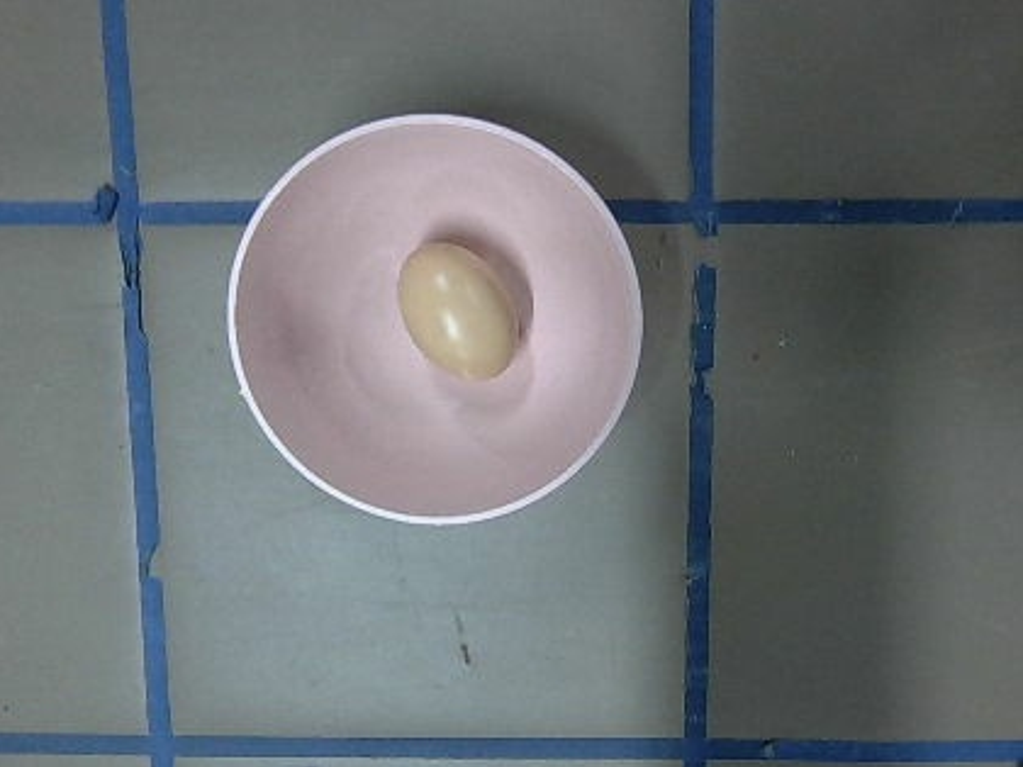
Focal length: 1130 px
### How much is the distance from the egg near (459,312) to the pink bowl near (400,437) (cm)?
6.4cm

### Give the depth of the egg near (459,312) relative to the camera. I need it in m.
0.432m

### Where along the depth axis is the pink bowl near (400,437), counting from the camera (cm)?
46.2cm

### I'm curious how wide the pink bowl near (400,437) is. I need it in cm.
15.0cm

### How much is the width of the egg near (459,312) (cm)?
5.7cm

